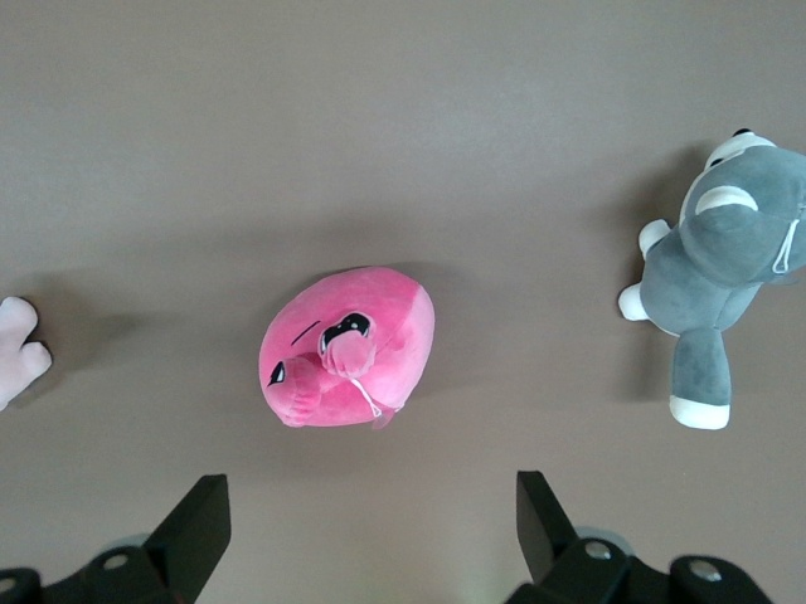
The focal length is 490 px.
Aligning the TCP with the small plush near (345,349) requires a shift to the left.
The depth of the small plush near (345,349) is 14.5 inches.
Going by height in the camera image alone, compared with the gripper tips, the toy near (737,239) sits higher.
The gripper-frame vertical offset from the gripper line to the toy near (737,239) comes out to 3.3 inches up.
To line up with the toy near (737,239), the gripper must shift right.
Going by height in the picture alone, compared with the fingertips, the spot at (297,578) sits lower.
